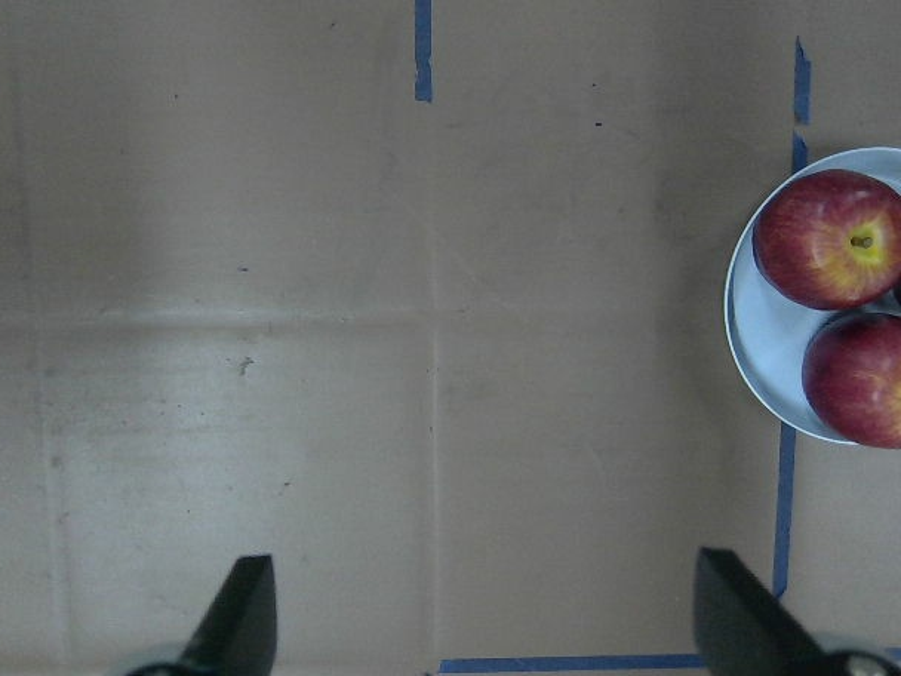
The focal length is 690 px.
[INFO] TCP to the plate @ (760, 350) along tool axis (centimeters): 27.7
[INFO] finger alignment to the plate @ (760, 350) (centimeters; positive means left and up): -19.4, +1.2
